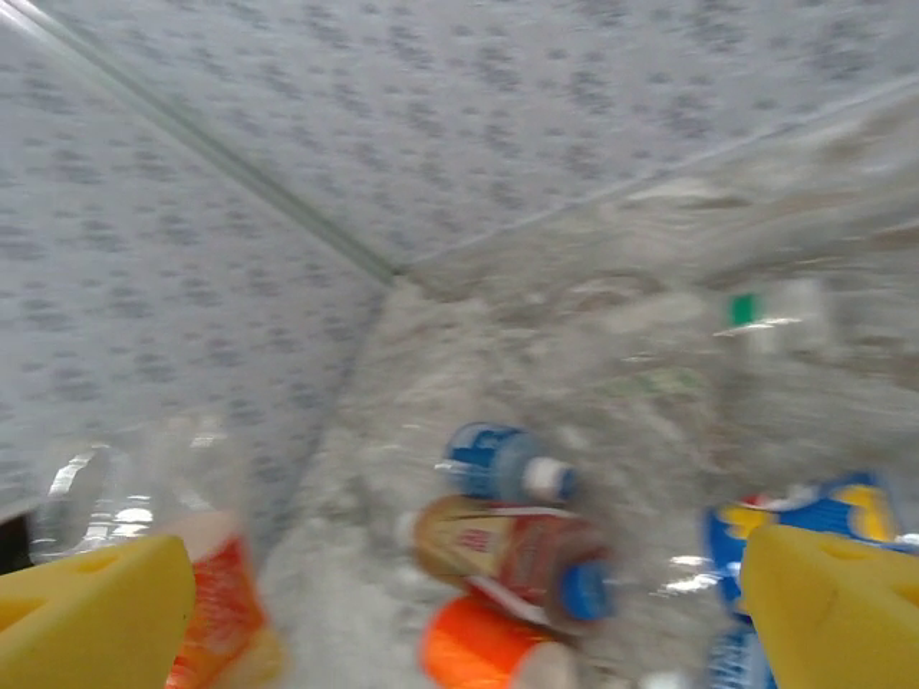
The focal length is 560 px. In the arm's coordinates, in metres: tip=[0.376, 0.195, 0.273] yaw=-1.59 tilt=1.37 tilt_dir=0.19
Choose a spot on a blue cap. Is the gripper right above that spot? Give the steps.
Blue cap: at (585, 590)
Spot straight below the gripper: below the image
Error right in the image ~ -0.111 m
Error up in the image ~ 0.096 m
Image right, in the arm's axes = (cos(yaw), sin(yaw)) = (cos(-1.59), sin(-1.59)) = (-0.019, -1.000)
Image up, in the arm's axes = (-sin(yaw), cos(yaw)) = (1.000, -0.019)
Move = error right * image right + error up * image up = -0.111 * (-0.019, -1.000) + 0.096 * (1.000, -0.019) = (0.098, 0.109) m
Target = tip + move = (0.376, 0.195) + (0.098, 0.109) = (0.474, 0.304) m
Length of the move = sqrt(0.098**2 + 0.109**2) = 0.147 m
Lined up (within 0.02 m)? 0.147 >= 0.02, so no
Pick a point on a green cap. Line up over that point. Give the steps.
Green cap: at (747, 309)
Spot straight below the gripper: below the image
Error right in the image ~ 0.038 m
Error up in the image ~ 0.210 m
Image right, in the arm's axes = (cos(yaw), sin(yaw)) = (cos(-1.59), sin(-1.59)) = (-0.019, -1.000)
Image up, in the arm's axes = (-sin(yaw), cos(yaw)) = (1.000, -0.019)
Move = error right * image right + error up * image up = 0.038 * (-0.019, -1.000) + 0.210 * (1.000, -0.019) = (0.209, -0.042) m
Target = tip + move = (0.376, 0.195) + (0.209, -0.042) = (0.585, 0.153) m
Length of the move = sqrt(0.209**2 + (-0.042)**2) = 0.213 m
Lined up already (within 0.02 m)? 0.213 >= 0.02, so no
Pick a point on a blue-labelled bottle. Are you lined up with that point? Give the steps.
Blue-labelled bottle: at (496, 462)
Spot straight below the gripper: below the image
Error right in the image ~ -0.159 m
Error up in the image ~ 0.202 m
Image right, in the arm's axes = (cos(yaw), sin(yaw)) = (cos(-1.59), sin(-1.59)) = (-0.019, -1.000)
Image up, in the arm's axes = (-sin(yaw), cos(yaw)) = (1.000, -0.019)
Move = error right * image right + error up * image up = -0.159 * (-0.019, -1.000) + 0.202 * (1.000, -0.019) = (0.205, 0.155) m
Target = tip + move = (0.376, 0.195) + (0.205, 0.155) = (0.581, 0.350) m
Length of the move = sqrt(0.205**2 + 0.155**2) = 0.257 m
Lined up (within 0.02 m)? 0.257 >= 0.02, so no
